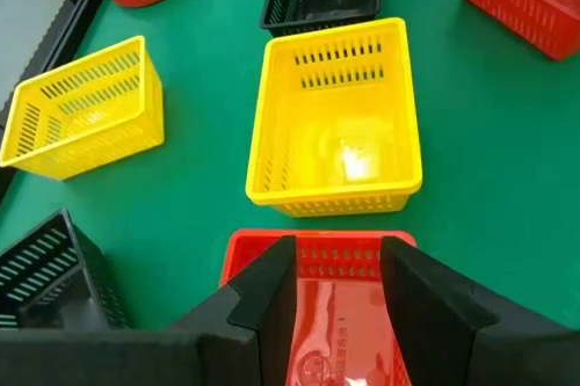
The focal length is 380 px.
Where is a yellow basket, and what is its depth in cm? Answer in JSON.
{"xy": [335, 158], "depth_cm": 32.7}
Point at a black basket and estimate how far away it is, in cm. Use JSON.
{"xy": [41, 288], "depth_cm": 33.7}
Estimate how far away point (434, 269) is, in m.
0.080
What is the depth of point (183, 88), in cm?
42.6
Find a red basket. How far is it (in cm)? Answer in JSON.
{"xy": [345, 355], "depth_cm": 25.3}
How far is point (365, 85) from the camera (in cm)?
34.6
